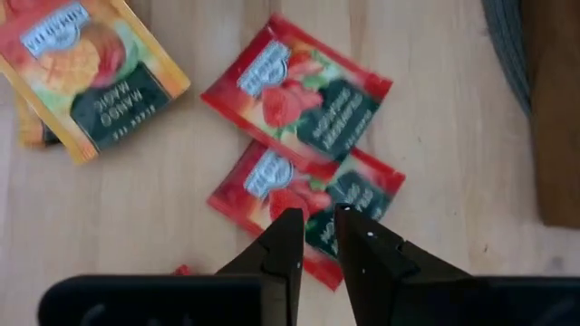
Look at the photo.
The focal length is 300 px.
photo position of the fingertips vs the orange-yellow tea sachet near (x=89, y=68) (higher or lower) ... lower
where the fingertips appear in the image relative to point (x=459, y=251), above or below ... above
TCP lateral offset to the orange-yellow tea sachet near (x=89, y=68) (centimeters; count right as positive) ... -11
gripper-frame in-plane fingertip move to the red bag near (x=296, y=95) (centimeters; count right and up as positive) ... [-1, 4]
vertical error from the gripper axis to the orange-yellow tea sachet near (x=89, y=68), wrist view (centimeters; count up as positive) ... 5
